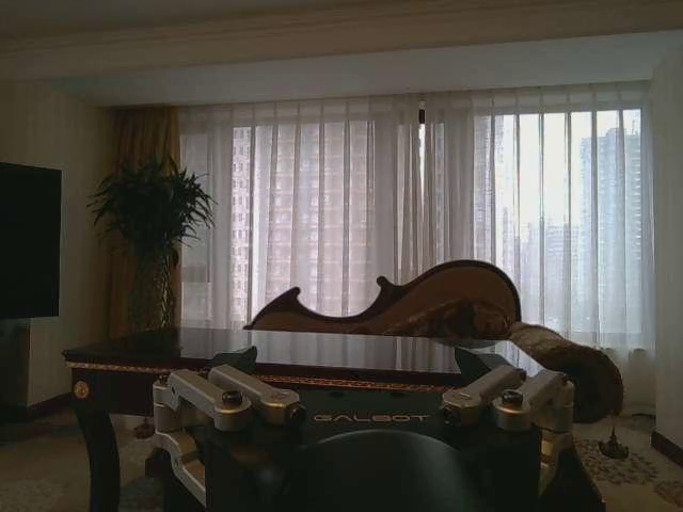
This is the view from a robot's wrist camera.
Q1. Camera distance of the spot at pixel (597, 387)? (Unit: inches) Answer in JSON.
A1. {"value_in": 61.1}

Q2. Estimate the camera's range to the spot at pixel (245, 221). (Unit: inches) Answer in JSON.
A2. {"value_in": 132.4}

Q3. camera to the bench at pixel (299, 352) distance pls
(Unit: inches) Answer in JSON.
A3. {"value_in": 40.0}

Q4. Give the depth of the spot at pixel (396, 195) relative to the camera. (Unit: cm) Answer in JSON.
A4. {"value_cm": 316.9}

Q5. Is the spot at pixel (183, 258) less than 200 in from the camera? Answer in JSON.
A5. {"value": true}

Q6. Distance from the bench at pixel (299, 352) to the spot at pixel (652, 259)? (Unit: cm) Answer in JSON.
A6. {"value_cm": 292.7}

